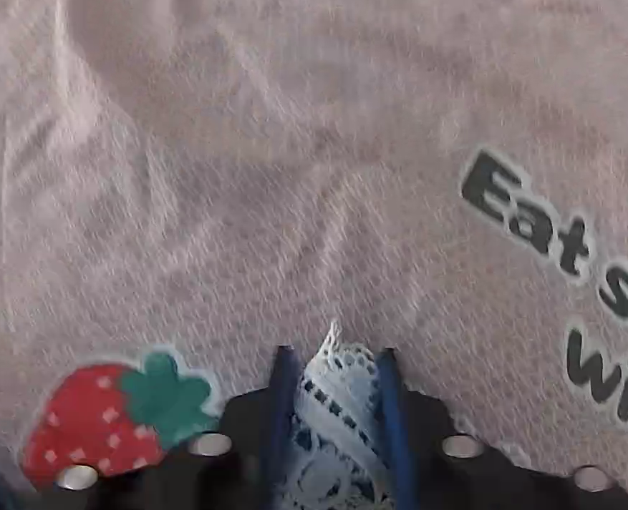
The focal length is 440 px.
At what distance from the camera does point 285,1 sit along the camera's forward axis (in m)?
0.16

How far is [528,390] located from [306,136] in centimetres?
10.9

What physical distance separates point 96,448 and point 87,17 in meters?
0.18

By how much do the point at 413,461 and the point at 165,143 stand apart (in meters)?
0.12

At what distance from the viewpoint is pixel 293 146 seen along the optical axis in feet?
0.47

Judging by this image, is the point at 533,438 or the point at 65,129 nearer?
the point at 533,438

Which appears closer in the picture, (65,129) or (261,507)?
(261,507)

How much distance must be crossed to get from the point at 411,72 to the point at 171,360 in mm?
130

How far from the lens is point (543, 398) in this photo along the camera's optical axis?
119mm

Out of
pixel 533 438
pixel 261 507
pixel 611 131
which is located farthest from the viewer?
pixel 611 131

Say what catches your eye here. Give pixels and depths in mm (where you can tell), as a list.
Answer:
- lace hem (339,425)
- pink bedspread (269,70): 151 mm

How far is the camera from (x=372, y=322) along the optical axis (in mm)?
127

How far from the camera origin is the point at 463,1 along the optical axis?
162mm

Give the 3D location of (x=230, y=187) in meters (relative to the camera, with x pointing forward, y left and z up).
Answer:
(0.139, 0.027, 0.022)

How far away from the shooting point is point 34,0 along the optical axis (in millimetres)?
169

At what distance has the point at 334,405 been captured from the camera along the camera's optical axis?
11.4 centimetres

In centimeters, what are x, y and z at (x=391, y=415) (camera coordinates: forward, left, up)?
(9.2, -1.7, -3.6)

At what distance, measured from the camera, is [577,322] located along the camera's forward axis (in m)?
0.12
